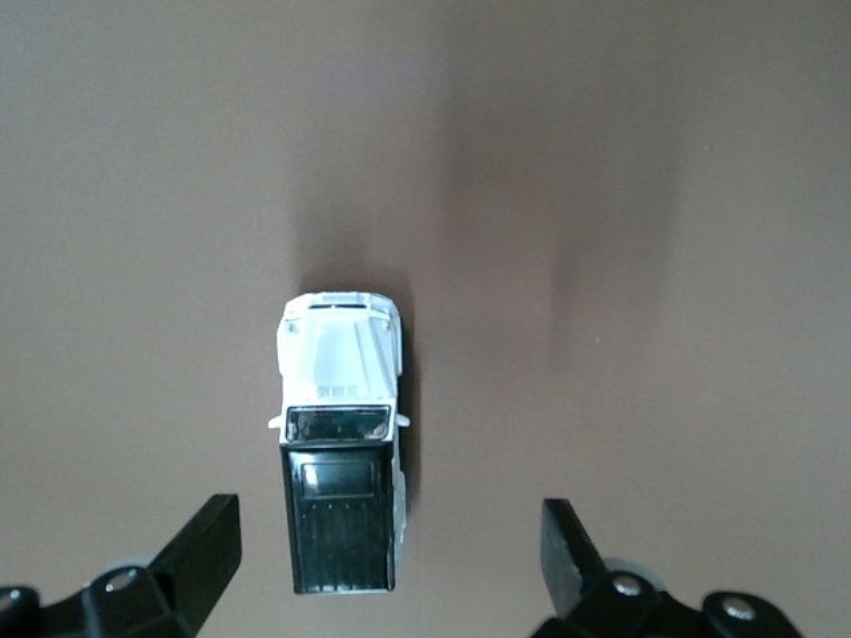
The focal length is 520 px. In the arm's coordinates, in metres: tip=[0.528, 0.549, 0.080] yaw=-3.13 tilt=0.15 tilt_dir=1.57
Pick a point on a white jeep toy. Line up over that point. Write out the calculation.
White jeep toy: at (338, 439)
Spot straight below the gripper: (400, 444)
Error right in the picture ≈ -0.023 m
Error up in the picture ≈ 0.006 m
Picture right, in the arm's axes = (cos(yaw), sin(yaw)) = (cos(-3.13), sin(-3.13)) = (-1.000, -0.012)
Picture up, in the arm's axes = (-sin(yaw), cos(yaw)) = (0.012, -1.000)
Move = error right * picture right + error up * picture up = -0.023 * (-1.000, -0.012) + 0.006 * (0.012, -1.000) = (0.023, -0.006) m
Goal = tip + move = (0.528, 0.549) + (0.023, -0.006) = (0.551, 0.543) m
Distance to move = sqrt(0.023^2 + (-0.006)^2) = 0.024 m
Lined up before the move (within 0.02 m)? 0.024 >= 0.02, so no
